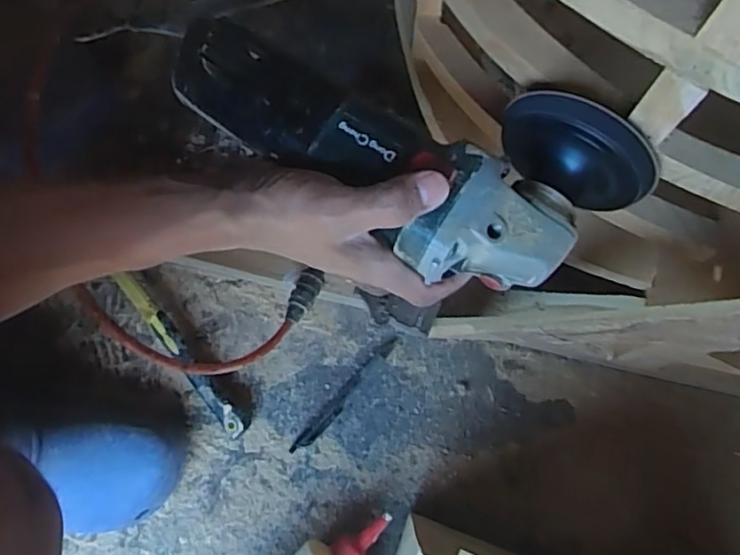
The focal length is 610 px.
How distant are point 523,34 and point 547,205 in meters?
0.11

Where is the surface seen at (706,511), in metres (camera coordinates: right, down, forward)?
(0.322, 0.224, 0.579)

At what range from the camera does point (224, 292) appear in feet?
2.04

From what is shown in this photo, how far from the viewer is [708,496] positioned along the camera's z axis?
1.906ft

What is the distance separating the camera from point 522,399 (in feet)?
1.96

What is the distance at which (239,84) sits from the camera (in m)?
0.35

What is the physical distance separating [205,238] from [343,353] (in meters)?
0.29

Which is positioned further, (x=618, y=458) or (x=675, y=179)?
(x=618, y=458)

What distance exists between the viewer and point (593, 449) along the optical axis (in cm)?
59.5

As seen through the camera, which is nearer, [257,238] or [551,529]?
[257,238]

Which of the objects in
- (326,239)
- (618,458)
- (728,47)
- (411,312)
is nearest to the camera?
(728,47)

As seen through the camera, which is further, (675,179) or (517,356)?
(517,356)

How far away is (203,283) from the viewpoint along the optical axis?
62.4cm

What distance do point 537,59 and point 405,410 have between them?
35.8 cm

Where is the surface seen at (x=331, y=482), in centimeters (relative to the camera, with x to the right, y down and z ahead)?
(-3.7, 19.8, 58.4)

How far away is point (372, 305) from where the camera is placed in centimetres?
53.9

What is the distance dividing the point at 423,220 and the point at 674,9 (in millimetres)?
149

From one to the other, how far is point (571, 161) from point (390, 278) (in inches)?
4.79

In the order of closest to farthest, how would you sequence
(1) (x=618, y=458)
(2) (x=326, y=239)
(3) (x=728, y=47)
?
(3) (x=728, y=47), (2) (x=326, y=239), (1) (x=618, y=458)

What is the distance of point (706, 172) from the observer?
0.33 m

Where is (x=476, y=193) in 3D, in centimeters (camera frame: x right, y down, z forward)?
(5.6, -4.4, 32.1)

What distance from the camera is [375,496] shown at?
0.58 meters

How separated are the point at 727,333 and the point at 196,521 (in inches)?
18.90
